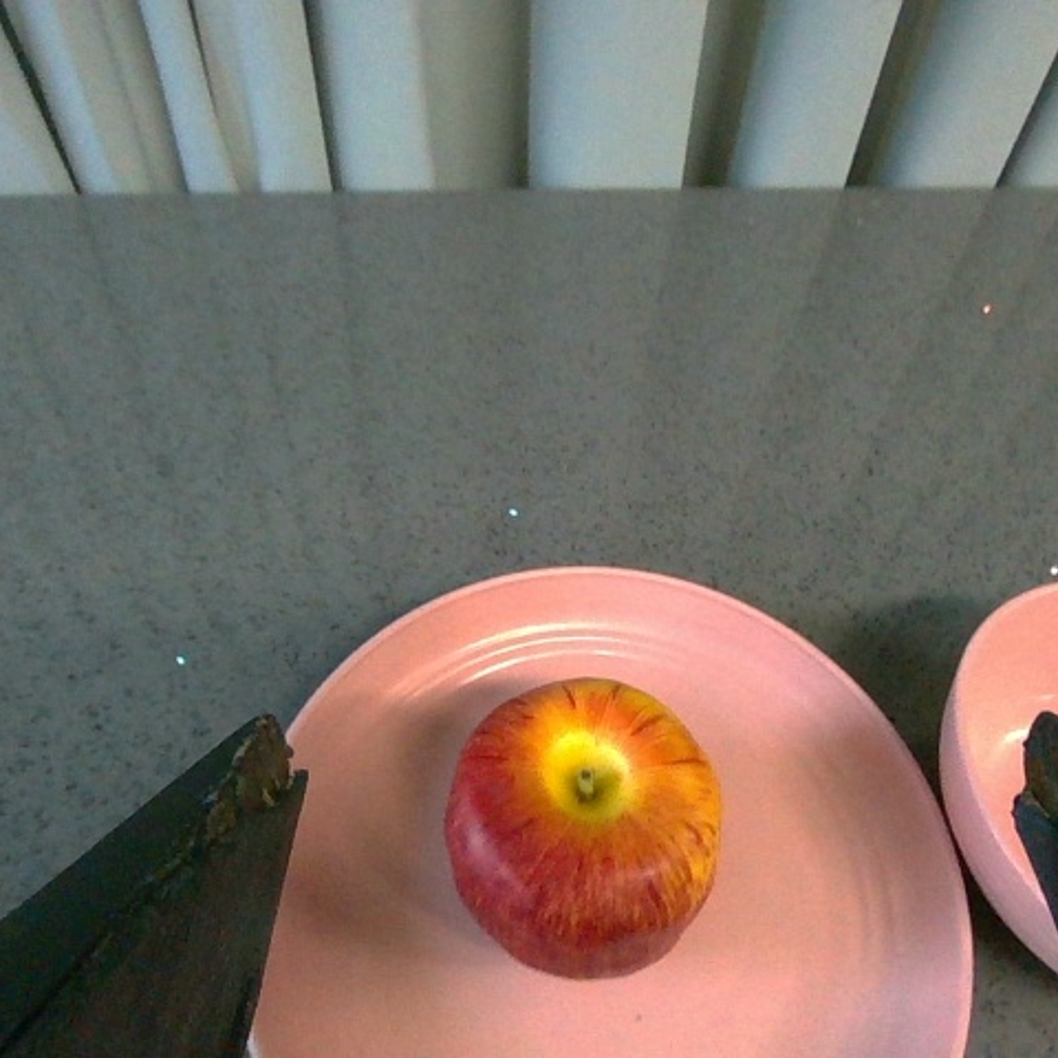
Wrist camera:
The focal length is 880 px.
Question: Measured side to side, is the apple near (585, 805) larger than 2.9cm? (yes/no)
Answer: Yes

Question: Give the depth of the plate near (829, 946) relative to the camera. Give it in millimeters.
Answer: About 249mm

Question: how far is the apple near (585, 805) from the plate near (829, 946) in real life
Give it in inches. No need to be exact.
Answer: About 4in

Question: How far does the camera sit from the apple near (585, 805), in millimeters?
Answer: About 207mm

